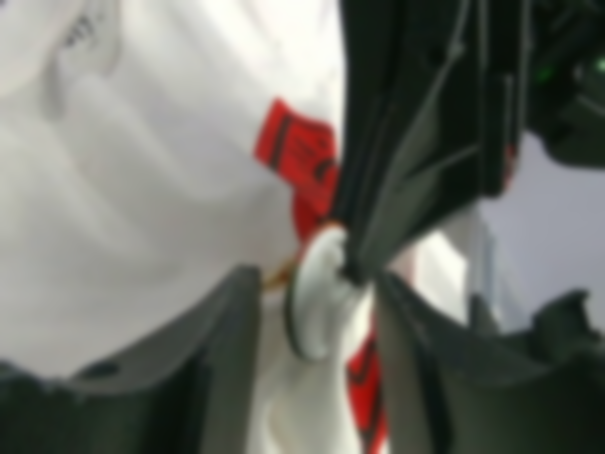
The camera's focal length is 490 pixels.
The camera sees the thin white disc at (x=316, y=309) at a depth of 14.5 cm.
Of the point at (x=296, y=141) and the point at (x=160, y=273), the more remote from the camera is the point at (x=296, y=141).
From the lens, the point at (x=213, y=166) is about 31.2 cm away.
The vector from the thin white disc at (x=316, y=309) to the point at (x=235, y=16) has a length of 31.8 cm.
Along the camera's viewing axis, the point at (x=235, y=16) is 39.1 cm out.
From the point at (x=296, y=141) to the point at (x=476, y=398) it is 35.0 cm.
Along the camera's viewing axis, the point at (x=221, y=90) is 34.8 cm out.
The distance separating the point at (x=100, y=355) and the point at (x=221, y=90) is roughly 20.6 cm.
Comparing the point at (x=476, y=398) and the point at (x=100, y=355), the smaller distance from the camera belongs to the point at (x=476, y=398).
